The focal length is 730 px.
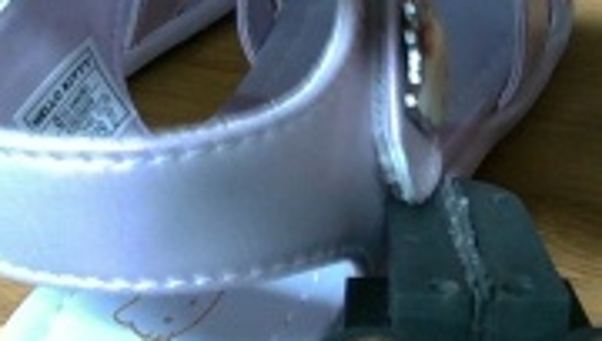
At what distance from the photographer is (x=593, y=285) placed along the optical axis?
0.116 metres

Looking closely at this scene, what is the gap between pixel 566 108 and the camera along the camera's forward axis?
15.1cm

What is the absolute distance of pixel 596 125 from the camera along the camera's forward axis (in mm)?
145

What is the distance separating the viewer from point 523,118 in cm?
15.0

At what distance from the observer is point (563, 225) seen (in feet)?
0.419

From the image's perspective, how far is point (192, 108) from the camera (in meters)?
0.188

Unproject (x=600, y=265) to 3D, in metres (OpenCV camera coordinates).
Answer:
(0.051, 0.016, 0.119)

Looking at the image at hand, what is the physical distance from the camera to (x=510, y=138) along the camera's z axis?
148 millimetres

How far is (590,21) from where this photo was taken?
17.2 cm

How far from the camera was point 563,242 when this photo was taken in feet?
0.409

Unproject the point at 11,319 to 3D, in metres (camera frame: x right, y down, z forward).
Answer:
(-0.048, 0.025, 0.126)
